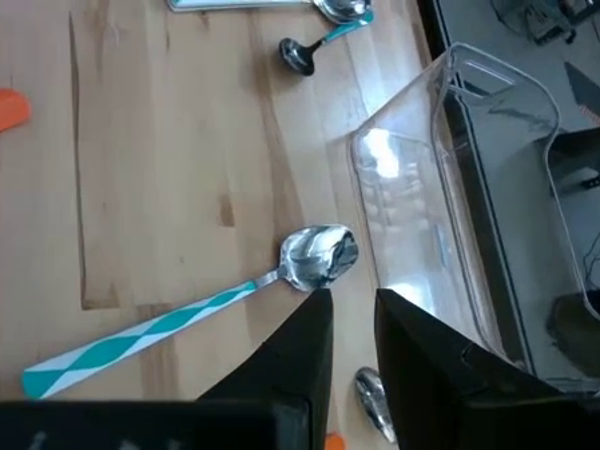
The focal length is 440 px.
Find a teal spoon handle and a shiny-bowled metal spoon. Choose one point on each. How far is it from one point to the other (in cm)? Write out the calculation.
Teal spoon handle: pixel (51, 375), depth ≈ 18.4 cm
Shiny-bowled metal spoon: pixel (318, 254), depth ≈ 27.5 cm
Gap in the image plane ≈ 12.3 cm
Depth gap = 27.5 − 18.4 = 9.1 cm
Total distance = √(gap in the image plane² + depth gap²) = √(12.3² + 9.1²) = 15.3 cm
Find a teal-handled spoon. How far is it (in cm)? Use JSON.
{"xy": [298, 54], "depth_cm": 33.5}
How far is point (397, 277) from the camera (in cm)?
35.3
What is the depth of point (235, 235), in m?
0.270
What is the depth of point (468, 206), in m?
0.448
